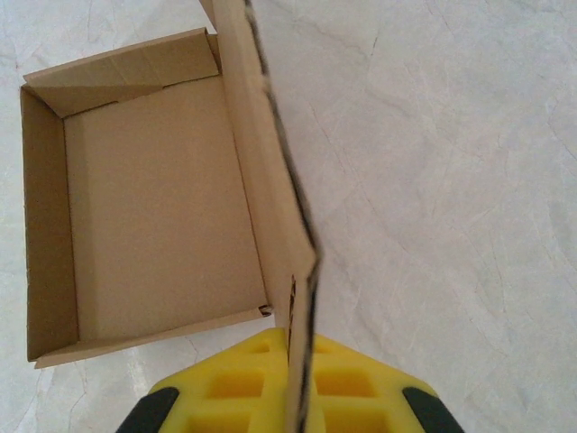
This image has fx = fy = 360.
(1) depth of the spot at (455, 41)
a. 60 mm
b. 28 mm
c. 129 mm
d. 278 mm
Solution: d
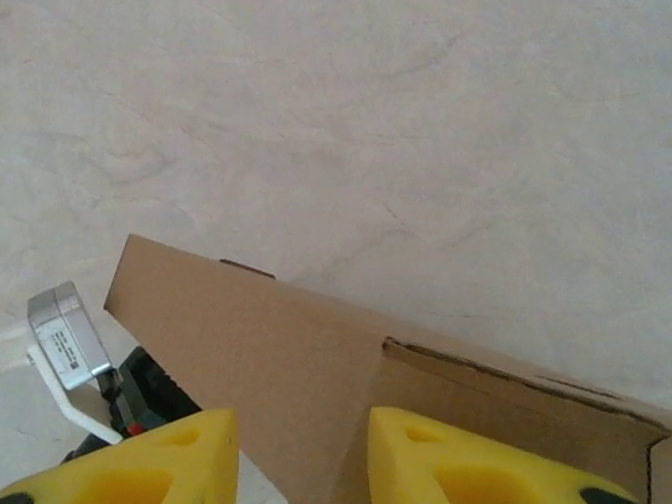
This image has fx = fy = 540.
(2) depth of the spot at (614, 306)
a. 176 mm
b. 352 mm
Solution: b
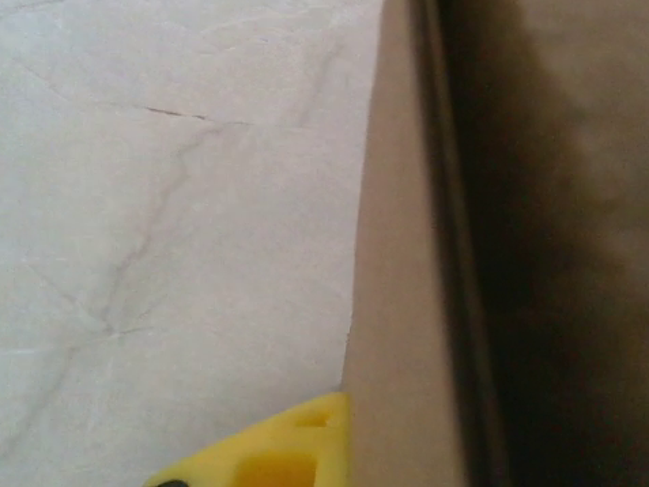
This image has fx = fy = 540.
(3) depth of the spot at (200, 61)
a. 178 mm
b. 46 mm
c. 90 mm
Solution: a
